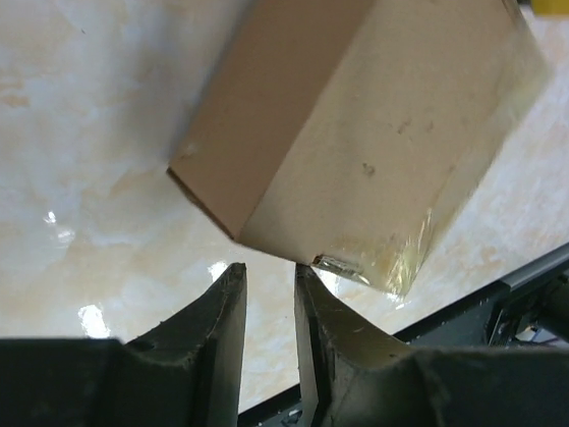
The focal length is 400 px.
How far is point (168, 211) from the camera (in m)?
0.17
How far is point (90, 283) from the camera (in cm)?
16.8
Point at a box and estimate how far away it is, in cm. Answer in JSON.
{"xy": [364, 99], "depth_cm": 12.2}
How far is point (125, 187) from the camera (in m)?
0.16
